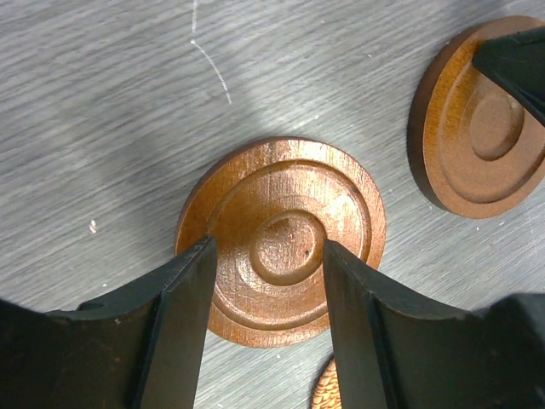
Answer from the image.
(1) Which sits closer to the camera, the spot at pixel 390,290 or the spot at pixel 282,63, in this frame?
Solution: The spot at pixel 390,290, it seems.
(2) Tell me which of the spot at pixel 273,181 and the spot at pixel 377,325 sits nearer to the lens.
Solution: The spot at pixel 377,325 is closer to the camera.
(3) Could you check which is nearer to the camera, the spot at pixel 318,359 or the spot at pixel 82,33?
Solution: The nearer one is the spot at pixel 82,33.
(4) Tell me the distance from the viewpoint to the spot at pixel 513,119. Use metres.
Solution: The camera is 0.189 metres from the spot at pixel 513,119.
(5) how far away is the spot at pixel 282,63 from the spot at pixel 273,181
Use metres.
Solution: Close to 0.053 metres.
